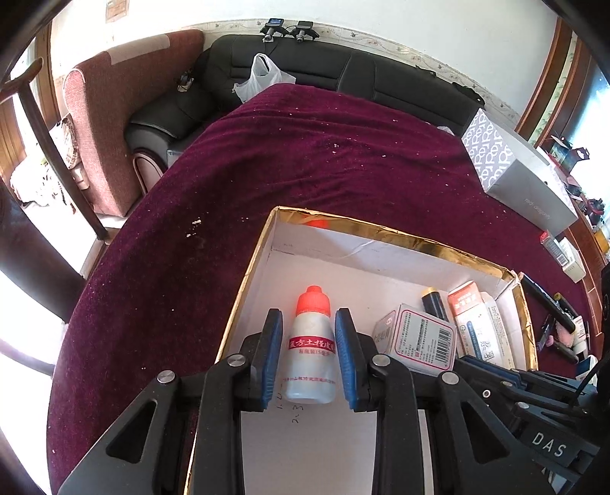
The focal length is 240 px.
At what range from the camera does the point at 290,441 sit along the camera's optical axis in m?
0.099

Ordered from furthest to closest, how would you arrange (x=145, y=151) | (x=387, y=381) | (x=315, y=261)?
(x=145, y=151), (x=315, y=261), (x=387, y=381)

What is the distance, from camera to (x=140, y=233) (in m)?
0.148

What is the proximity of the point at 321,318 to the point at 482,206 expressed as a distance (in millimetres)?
328

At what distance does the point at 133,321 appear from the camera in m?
0.117

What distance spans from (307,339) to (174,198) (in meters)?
0.158

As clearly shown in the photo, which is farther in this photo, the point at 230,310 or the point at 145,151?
the point at 145,151

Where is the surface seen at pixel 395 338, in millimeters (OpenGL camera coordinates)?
(47, -42, -112)

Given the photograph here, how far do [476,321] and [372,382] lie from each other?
136mm

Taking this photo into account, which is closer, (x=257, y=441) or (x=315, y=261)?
(x=257, y=441)

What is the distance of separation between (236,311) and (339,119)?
13.57 inches

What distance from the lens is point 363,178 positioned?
0.247 m

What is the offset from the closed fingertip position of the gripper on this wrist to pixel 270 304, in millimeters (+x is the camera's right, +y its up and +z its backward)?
(-22, 5, -14)

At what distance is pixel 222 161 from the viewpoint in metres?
0.211

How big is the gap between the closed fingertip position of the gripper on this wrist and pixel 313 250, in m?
0.054

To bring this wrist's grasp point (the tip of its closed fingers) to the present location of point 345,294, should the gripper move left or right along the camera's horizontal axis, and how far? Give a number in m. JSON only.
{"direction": "right", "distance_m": 0.027}

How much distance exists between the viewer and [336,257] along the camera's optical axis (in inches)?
6.60

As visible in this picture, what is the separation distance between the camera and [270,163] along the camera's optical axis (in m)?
0.228

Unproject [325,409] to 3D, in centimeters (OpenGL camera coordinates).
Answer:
(1.1, -8.7, -11.3)

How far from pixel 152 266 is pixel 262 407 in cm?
12.9

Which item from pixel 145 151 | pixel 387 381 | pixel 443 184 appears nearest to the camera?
pixel 387 381

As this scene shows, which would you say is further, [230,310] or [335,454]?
[230,310]

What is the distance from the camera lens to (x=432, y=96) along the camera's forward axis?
959mm

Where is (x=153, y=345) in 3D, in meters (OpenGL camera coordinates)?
(-0.094, -0.054, -0.115)

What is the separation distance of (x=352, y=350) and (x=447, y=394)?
40 mm

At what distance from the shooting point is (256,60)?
0.756 m

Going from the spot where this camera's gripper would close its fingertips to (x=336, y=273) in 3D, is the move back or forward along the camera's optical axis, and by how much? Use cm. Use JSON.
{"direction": "forward", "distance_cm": 3.7}
